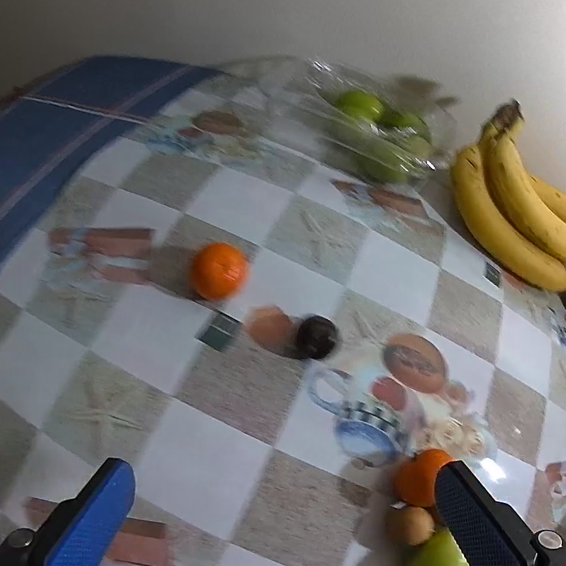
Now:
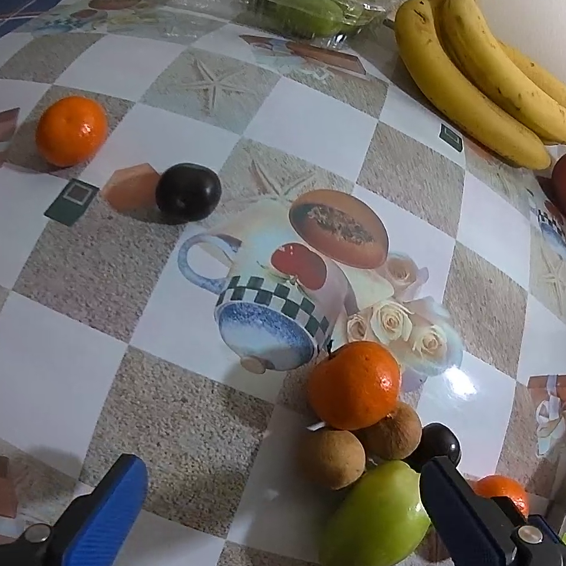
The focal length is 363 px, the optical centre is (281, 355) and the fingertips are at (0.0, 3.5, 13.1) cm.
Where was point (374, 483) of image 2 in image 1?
[436, 542]
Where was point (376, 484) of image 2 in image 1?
[437, 542]
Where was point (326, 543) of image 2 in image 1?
out of view
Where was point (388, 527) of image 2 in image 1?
out of view
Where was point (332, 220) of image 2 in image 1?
[411, 358]
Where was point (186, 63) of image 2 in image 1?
[296, 213]
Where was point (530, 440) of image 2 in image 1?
[547, 511]
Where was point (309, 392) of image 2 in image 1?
[394, 481]
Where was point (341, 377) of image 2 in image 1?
[416, 471]
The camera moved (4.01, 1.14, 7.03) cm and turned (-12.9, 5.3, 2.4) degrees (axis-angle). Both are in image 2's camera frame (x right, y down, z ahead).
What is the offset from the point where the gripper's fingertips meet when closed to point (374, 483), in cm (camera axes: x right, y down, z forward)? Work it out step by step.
Same point in image 1: (436, 542)
Lens distortion: too large to triangulate
Depth by eye ≈ 12.6 cm
Right of the camera ≈ 3.5 cm
Down from the camera ≈ 4.8 cm
From the fingertips = (right, down, depth) - fingertips = (3.5, 4.8, 12.6) - (0.0, 3.5, 13.1) = (3.5, 1.3, -0.5) cm
If I closed now, would that point be between the fingertips? maybe
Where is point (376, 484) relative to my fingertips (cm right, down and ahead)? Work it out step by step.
Same point in image 1: (437, 542)
Lens distortion: too large to triangulate
Depth by eye ≈ 12.5 cm
Right of the camera ≈ 3.5 cm
Down from the camera ≈ 4.8 cm
From the fingertips = (right, down, depth) - fingertips = (3.5, 4.8, 12.5) - (0.0, 3.5, 13.1) = (3.5, 1.3, -0.6) cm
If I closed now, would that point be between the fingertips? maybe
